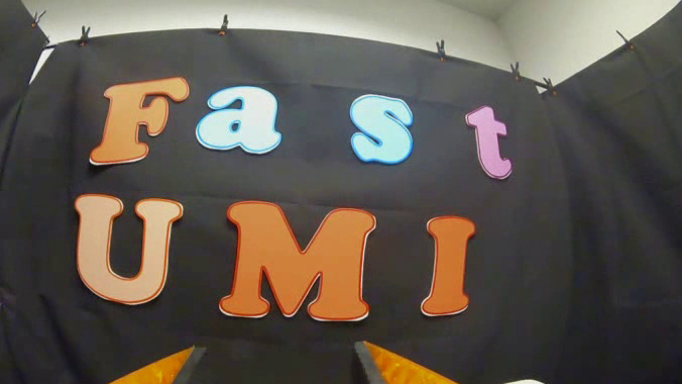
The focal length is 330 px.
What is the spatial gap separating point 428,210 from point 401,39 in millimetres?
2036

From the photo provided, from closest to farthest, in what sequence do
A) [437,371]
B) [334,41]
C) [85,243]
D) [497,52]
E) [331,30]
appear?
[85,243]
[437,371]
[334,41]
[331,30]
[497,52]

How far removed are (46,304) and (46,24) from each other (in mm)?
3079

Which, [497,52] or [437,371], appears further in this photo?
[497,52]

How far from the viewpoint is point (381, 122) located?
0.90 meters

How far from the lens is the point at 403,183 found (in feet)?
2.71

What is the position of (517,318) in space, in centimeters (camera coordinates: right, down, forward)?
(53.4, 39.6, 75.7)

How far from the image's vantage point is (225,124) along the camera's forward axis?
2.634ft

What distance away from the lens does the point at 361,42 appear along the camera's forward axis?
1.09 m

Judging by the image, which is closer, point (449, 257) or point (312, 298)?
point (312, 298)

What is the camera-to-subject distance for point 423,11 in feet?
7.93

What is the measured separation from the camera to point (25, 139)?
585 mm

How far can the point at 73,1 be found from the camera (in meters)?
1.70

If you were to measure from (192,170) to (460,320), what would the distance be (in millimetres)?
806

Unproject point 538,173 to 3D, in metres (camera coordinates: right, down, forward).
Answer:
(0.699, -0.077, 0.961)

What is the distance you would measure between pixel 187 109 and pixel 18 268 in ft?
2.30

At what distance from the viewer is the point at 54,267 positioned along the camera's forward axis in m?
0.53

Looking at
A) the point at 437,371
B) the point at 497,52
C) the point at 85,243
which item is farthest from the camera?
the point at 497,52

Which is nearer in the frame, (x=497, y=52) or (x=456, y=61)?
(x=456, y=61)

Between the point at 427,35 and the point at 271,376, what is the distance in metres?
2.77

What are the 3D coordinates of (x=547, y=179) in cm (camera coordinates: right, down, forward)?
(73.8, -5.5, 95.5)

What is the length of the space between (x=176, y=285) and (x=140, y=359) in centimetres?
23.6

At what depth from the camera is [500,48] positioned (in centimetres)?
254.3
